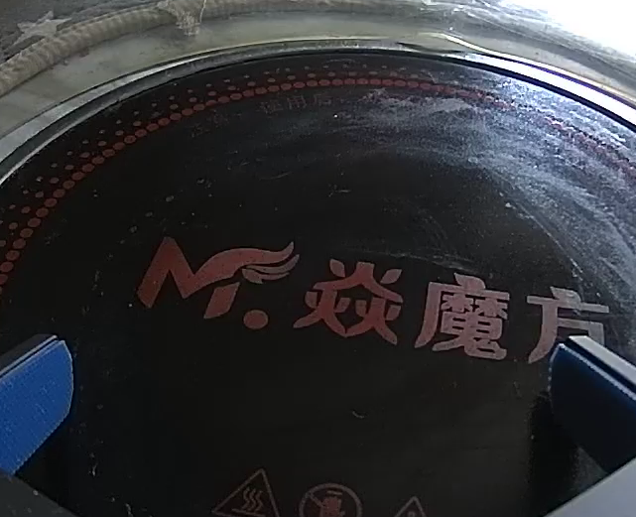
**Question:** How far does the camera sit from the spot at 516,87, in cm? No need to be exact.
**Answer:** 24 cm

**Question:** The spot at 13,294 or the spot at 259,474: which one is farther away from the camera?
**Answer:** the spot at 13,294

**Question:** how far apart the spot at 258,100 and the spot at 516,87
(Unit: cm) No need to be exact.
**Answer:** 9 cm

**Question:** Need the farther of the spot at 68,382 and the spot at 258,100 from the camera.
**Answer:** the spot at 258,100

